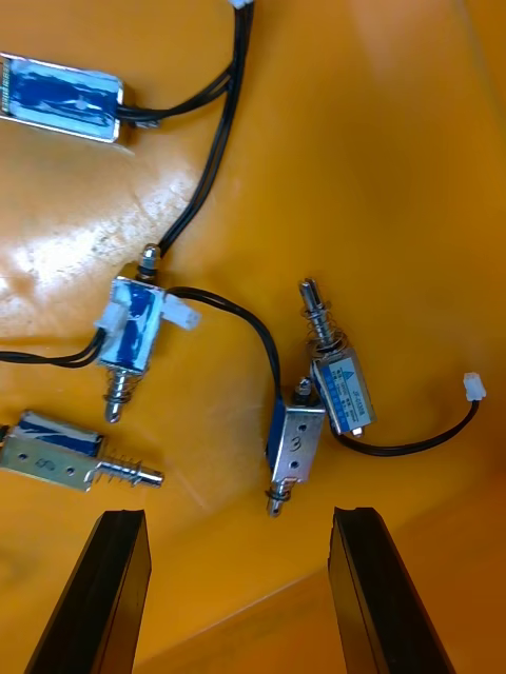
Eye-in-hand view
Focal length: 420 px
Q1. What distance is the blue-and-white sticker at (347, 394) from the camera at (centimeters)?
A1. 13.1

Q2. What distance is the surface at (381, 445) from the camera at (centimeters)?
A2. 15.5

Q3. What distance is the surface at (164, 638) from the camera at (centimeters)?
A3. 17.9

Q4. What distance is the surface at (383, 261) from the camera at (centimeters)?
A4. 13.3

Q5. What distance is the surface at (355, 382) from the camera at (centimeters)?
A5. 12.9

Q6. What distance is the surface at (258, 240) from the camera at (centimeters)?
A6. 12.8

